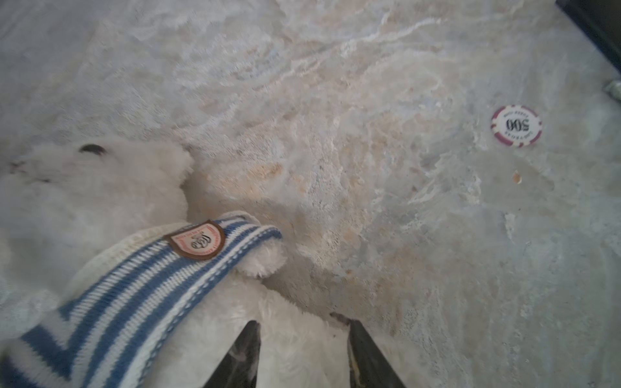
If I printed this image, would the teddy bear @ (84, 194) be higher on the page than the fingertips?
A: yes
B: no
A: yes
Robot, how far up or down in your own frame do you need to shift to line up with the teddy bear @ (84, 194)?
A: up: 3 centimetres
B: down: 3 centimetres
A: up: 3 centimetres
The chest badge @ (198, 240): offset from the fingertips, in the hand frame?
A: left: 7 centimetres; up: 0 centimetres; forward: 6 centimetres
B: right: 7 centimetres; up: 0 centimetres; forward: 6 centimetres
A: left: 7 centimetres; up: 0 centimetres; forward: 6 centimetres
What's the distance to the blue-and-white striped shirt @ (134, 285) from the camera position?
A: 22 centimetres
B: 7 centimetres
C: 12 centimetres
C: 12 centimetres
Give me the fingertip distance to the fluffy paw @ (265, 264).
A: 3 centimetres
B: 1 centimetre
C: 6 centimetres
C: 6 centimetres
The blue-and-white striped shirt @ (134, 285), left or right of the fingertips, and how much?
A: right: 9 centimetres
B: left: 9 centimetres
B: left: 9 centimetres
